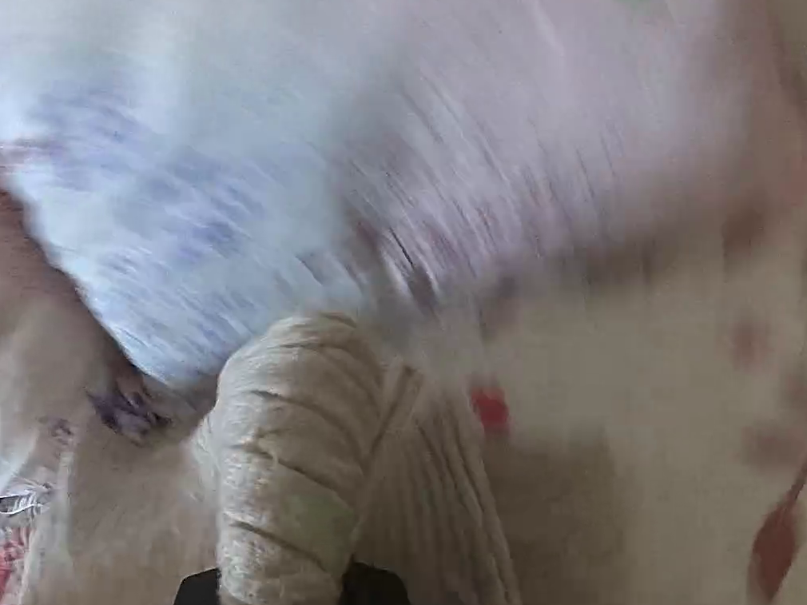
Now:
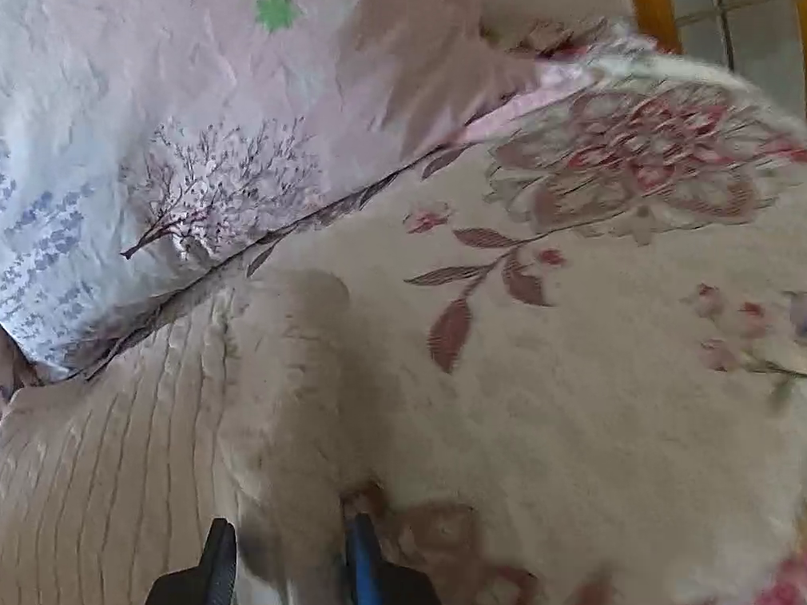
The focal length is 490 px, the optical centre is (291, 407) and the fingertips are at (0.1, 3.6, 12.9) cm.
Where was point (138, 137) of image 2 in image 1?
[373, 97]
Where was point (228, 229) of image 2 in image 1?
[471, 262]
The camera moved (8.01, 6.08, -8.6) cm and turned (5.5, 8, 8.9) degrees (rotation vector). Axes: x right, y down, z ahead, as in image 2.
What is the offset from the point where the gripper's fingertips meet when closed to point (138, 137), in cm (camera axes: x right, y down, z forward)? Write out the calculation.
Same point in image 1: (373, 97)
Lens distortion: too large to triangulate
Depth ≈ 24.1 cm
Right of the camera ≈ -8.8 cm
Down from the camera ≈ -15.5 cm
From the fingertips = (right, down, depth) − fingertips = (-8.8, -15.5, 24.1) − (0.1, 3.6, 12.9) = (-8.9, -19.1, 11.2) cm
Is that point where the fingertips would close? no
